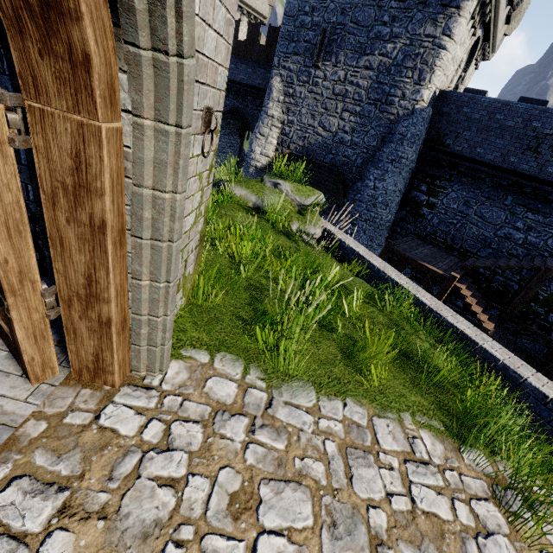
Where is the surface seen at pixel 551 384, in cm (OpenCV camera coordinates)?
(448, 177, 450)

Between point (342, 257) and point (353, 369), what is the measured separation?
182 inches

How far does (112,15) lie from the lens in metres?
1.32

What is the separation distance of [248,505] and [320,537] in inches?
22.2

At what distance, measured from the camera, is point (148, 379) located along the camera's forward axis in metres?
2.67

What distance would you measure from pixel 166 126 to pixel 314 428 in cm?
280

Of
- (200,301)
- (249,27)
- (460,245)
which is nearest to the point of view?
(200,301)

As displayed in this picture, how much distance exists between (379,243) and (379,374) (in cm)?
1467

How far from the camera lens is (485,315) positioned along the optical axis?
11578mm

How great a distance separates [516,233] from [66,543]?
18.3m

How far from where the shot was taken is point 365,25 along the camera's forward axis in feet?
46.3

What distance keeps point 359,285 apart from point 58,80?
17.2 ft

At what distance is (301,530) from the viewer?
2.02 meters

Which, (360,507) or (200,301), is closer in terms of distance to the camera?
(360,507)

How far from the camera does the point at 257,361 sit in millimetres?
3197

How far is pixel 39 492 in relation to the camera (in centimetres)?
182

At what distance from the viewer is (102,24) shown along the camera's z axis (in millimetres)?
1249

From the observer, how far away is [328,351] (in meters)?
3.71

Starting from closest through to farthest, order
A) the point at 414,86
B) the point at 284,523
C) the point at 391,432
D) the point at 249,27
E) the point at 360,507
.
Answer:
the point at 284,523, the point at 360,507, the point at 391,432, the point at 414,86, the point at 249,27

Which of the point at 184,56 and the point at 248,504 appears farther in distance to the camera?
the point at 248,504

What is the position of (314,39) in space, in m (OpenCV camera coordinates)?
(2.13, -13.44, 15.66)

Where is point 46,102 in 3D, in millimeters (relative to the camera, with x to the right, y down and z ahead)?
(-1157, -875, 1390)

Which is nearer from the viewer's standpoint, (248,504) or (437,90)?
(248,504)
